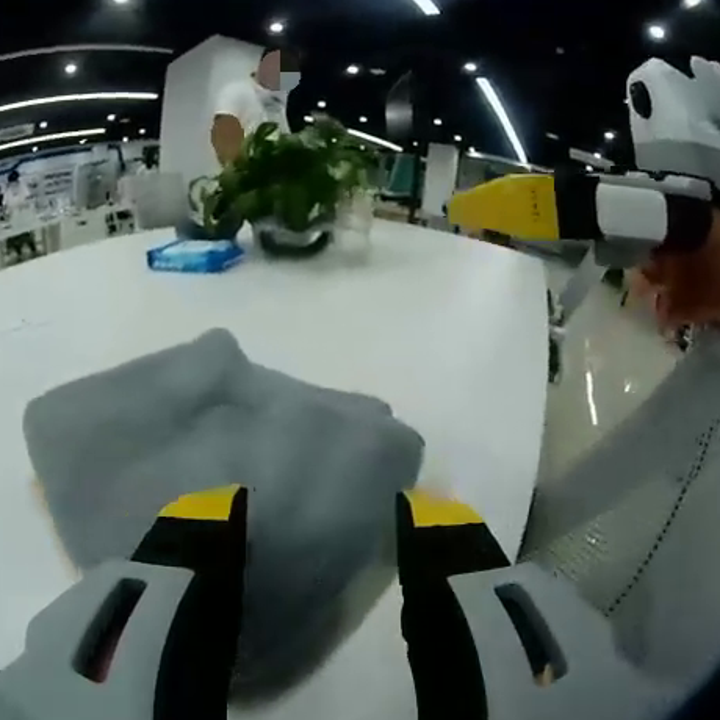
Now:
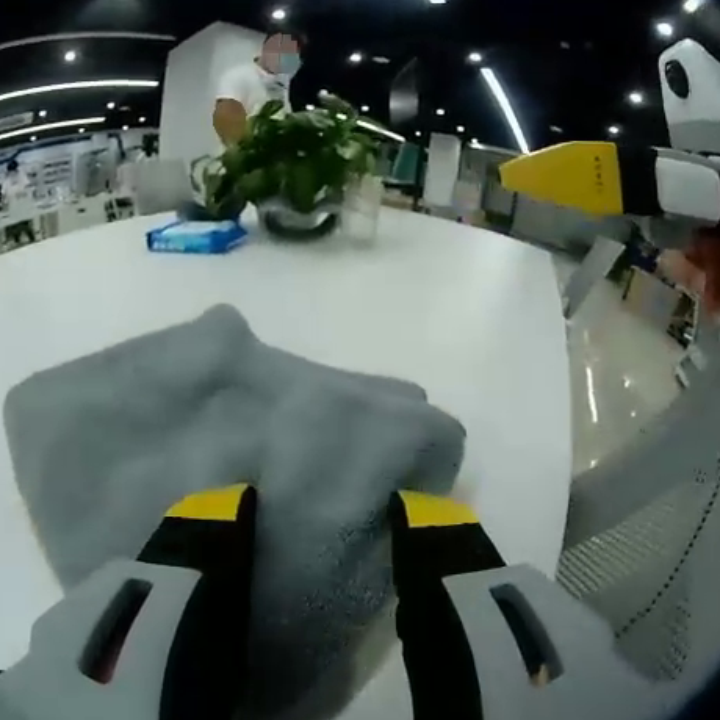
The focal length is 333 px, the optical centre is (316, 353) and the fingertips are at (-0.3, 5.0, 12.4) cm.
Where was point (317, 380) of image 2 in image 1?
[302, 397]
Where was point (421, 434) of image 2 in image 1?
[386, 445]
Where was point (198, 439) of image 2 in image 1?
[193, 446]
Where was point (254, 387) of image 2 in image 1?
[246, 404]
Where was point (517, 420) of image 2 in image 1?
[488, 429]
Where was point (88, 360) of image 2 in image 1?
[97, 378]
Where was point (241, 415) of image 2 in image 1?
[235, 430]
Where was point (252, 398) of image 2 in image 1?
[245, 414]
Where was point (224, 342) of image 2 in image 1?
[218, 363]
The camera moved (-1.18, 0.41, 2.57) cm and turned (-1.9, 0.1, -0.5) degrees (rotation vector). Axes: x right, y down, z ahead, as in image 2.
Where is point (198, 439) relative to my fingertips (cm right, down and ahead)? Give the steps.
Same point in image 1: (193, 446)
Lens distortion: small
Without the rotation = (193, 446) rotated by (1.9, -0.1, 0.5) degrees = (193, 433)
Disparity in y = 433 - 439 = -6 px, too small to triangulate
Depth by eye ≈ 13.7 cm
Right of the camera ≈ -5.3 cm
Down from the camera ≈ 3.8 cm
From the fingertips = (right, down, depth) - fingertips = (-5.3, 3.8, 13.7) - (-0.3, 5.0, 12.4) = (-5.0, -1.2, 1.3) cm
If I closed now, would that point be between the fingertips? maybe
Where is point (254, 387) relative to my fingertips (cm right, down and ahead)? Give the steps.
Same point in image 1: (246, 404)
Lens distortion: small
Without the rotation = (246, 404) rotated by (1.9, -0.1, 0.5) degrees = (245, 392)
Disparity in x = 245 - 254 = -9 px, too small to triangulate
Depth by eye ≈ 16.0 cm
Right of the camera = (x - centre x) · depth / focal length = (254 - 316) · 16.0 / 333 = -3.0 cm
Down from the camera = (y - centre y) · depth / focal length = (387 - 353) · 16.0 / 333 = 1.6 cm
From the fingertips = (right, down, depth) - fingertips = (-3.0, 1.6, 16.0) - (-0.3, 5.0, 12.4) = (-2.7, -3.4, 3.6) cm
If I closed now, would that point be between the fingertips? no
